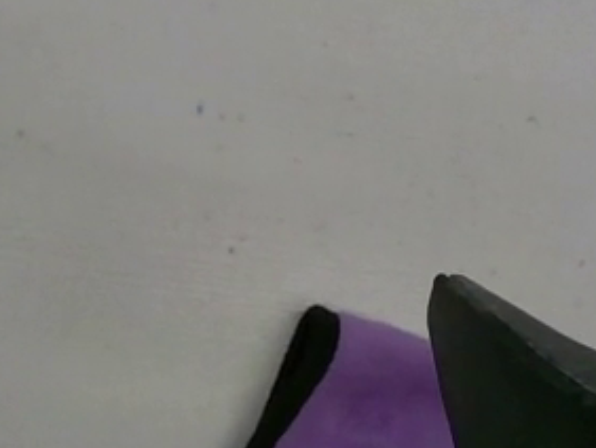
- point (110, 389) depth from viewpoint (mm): 329
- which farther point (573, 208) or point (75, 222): point (573, 208)
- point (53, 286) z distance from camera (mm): 330
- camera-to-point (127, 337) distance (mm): 334
